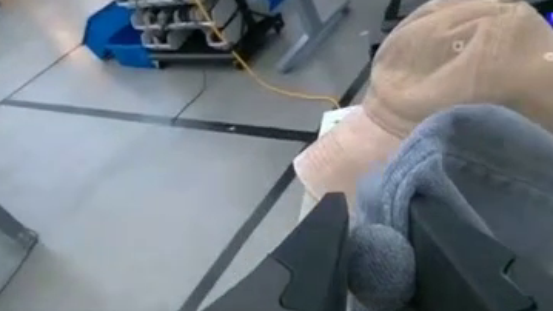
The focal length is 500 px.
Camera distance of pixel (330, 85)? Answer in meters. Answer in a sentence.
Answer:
Pixel (330, 85) sits 2.50 m from the camera.
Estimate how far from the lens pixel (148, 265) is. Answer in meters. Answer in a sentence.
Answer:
Relative to the camera, pixel (148, 265) sits at a depth of 2.11 m.
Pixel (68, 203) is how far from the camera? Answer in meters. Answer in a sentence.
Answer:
Pixel (68, 203) has a depth from the camera of 2.73 m.
